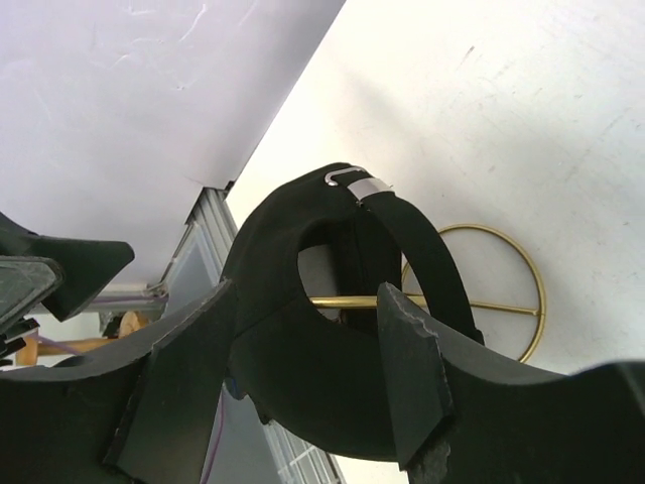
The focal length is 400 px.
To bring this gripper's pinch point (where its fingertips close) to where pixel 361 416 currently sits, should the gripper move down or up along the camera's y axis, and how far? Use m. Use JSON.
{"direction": "down", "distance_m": 0.061}

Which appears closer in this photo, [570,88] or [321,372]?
[321,372]

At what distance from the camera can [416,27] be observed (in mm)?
431

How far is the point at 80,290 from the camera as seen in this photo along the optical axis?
27.4 centimetres

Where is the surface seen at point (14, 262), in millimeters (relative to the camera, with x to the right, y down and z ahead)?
(-151, 7, 192)

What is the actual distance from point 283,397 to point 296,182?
118 millimetres

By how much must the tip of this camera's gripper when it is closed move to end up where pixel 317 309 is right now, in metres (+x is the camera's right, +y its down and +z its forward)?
(0.004, 0.010, 0.024)

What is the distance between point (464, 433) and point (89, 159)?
2.215 ft

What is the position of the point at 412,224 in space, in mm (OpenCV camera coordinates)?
(39, -10, 171)

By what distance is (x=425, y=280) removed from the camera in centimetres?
15.8

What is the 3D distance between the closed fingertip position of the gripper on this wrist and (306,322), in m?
0.03

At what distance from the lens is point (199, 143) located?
0.66 meters

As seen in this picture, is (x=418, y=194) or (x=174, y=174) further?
(x=174, y=174)

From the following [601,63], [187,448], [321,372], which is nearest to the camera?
[187,448]

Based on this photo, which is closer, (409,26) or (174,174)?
(409,26)

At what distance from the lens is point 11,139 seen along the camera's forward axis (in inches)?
20.74

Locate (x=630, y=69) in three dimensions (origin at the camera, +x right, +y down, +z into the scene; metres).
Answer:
(0.227, -0.132, 0.288)

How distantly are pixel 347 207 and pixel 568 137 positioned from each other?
22.6 cm

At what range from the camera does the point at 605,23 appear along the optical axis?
0.30 metres

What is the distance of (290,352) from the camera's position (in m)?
0.18

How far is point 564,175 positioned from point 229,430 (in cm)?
59.8

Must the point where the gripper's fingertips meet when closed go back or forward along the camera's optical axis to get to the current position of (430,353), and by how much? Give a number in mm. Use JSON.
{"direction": "back", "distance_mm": 66}

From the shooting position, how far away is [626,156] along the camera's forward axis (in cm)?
28.6

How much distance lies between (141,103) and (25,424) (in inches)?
23.89

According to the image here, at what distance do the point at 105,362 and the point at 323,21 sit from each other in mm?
622

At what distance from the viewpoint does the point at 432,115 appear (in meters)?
0.41

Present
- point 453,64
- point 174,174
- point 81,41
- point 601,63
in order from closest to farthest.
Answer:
point 601,63
point 453,64
point 81,41
point 174,174
